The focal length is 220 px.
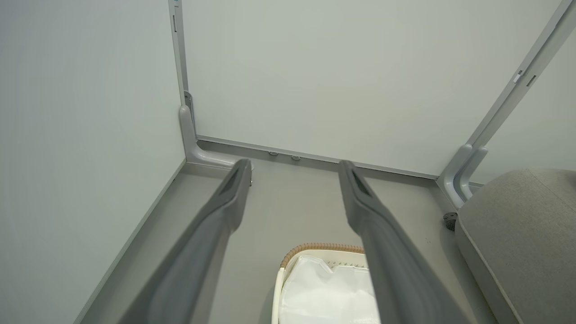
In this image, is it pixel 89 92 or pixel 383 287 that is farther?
pixel 89 92

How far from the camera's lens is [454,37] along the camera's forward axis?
0.572 m

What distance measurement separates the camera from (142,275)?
48.4 centimetres

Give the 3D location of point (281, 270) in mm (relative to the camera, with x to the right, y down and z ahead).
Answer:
(-13, 209, 392)

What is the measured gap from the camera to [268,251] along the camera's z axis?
58.0cm

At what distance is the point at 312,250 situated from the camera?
453mm

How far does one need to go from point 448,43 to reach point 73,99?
0.816 m

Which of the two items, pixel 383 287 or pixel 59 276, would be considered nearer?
pixel 383 287

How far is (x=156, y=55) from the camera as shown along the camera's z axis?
44.4 centimetres

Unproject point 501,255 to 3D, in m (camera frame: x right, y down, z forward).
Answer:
(0.497, 0.238, 0.487)

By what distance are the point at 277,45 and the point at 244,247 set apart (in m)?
0.556

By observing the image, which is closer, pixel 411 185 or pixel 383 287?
pixel 383 287

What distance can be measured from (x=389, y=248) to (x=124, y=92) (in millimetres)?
462

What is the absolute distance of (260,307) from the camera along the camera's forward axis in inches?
18.70

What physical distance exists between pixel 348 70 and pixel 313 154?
0.312m

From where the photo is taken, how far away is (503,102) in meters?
0.673

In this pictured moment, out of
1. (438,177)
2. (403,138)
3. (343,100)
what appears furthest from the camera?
(438,177)

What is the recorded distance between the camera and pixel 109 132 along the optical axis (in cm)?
35.6

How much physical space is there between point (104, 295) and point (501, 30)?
1155 mm

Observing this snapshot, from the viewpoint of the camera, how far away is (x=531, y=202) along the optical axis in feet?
1.503

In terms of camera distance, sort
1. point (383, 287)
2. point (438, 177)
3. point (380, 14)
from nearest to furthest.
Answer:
point (383, 287)
point (380, 14)
point (438, 177)

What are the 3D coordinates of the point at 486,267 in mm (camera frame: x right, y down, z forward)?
(489, 280, 517)

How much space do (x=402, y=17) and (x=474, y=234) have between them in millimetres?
602
